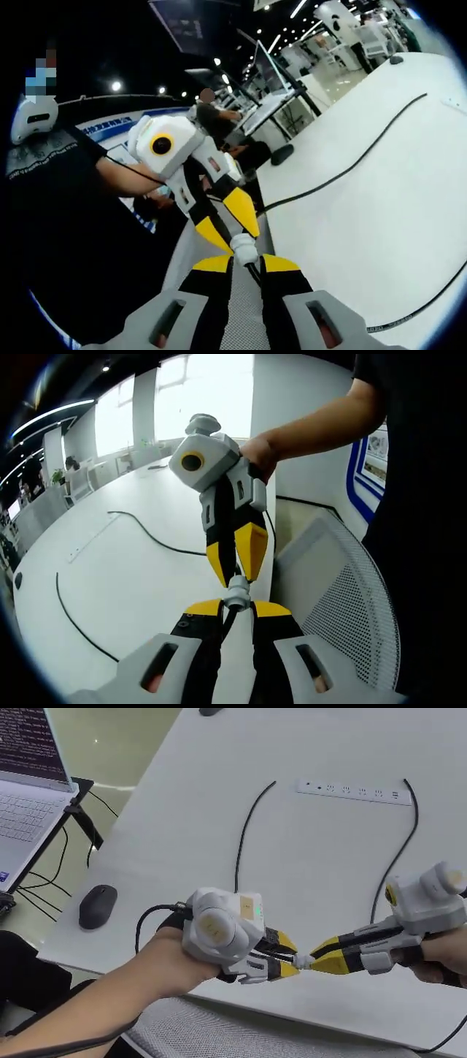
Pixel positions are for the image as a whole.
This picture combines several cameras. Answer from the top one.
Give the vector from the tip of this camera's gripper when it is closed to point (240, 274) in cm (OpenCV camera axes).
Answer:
(-0.4, 10.8, 11.8)

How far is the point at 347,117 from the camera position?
1.234 feet

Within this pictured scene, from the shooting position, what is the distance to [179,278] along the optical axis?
0.674 feet

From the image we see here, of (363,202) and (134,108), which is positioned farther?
(134,108)

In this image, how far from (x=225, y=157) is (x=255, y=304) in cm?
23.8

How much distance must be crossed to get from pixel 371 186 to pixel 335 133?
246 mm

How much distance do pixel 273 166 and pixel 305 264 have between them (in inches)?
15.27

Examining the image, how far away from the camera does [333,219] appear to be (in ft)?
0.747

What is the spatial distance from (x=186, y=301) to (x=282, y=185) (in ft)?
1.321

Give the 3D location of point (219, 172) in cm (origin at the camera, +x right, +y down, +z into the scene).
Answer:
(-2.3, -0.9, 16.4)

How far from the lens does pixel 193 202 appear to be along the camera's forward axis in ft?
0.527

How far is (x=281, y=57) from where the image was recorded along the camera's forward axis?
12.502 ft

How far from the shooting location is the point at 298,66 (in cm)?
382.7

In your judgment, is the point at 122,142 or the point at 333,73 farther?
the point at 333,73

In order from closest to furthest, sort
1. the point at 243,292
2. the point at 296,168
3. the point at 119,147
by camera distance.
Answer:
the point at 243,292 < the point at 296,168 < the point at 119,147

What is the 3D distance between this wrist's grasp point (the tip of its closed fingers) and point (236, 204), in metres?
0.048

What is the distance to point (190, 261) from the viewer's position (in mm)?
240

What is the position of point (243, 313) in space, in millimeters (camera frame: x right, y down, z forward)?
(5, 214, 180)

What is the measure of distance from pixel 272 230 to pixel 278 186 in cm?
14.3

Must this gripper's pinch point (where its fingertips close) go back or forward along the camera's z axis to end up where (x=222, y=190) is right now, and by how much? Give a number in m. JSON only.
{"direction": "forward", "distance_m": 0.034}

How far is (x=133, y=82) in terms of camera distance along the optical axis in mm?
1610

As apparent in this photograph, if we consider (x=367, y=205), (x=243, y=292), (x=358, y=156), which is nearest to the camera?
(x=367, y=205)

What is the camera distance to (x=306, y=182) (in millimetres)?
350

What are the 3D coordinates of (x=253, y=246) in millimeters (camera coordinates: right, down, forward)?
(11, 54, 119)

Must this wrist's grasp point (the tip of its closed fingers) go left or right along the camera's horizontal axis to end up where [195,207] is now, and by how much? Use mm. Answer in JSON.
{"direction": "left", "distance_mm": 53}

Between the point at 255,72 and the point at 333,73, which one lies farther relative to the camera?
the point at 255,72

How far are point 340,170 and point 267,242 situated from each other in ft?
0.737
